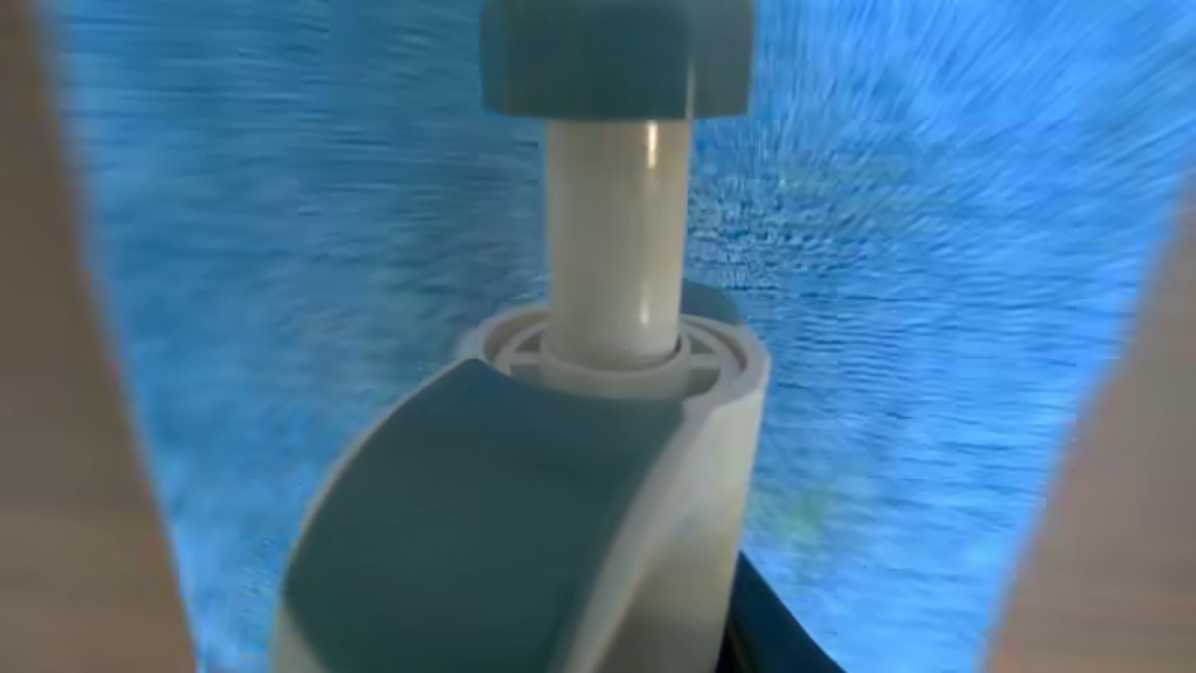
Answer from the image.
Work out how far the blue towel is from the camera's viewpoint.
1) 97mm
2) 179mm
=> 2
